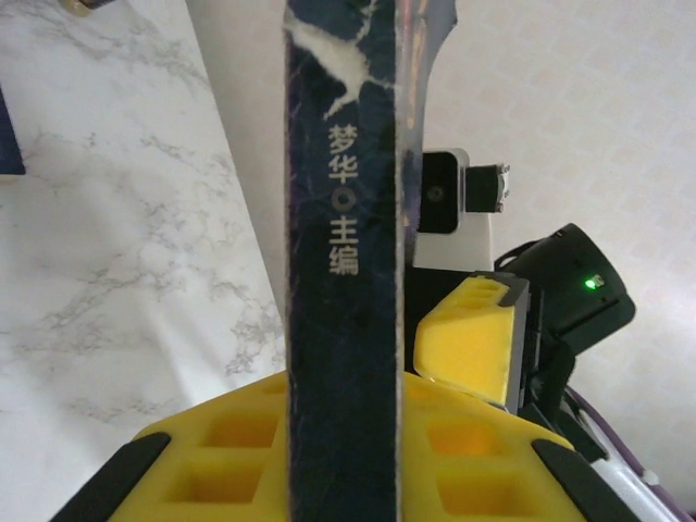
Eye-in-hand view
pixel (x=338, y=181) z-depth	48 mm
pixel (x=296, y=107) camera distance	48 mm
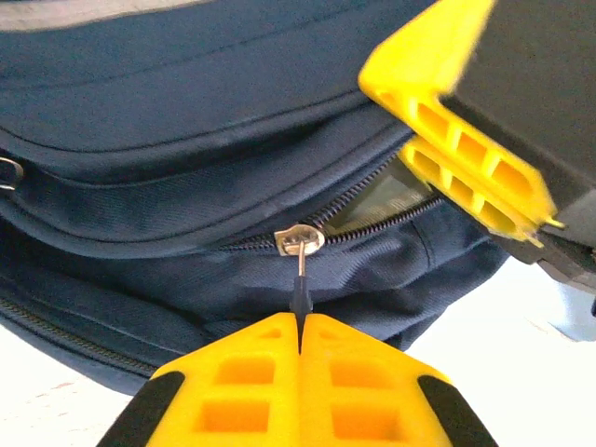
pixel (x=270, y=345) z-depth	74 mm
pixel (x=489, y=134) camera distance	78 mm
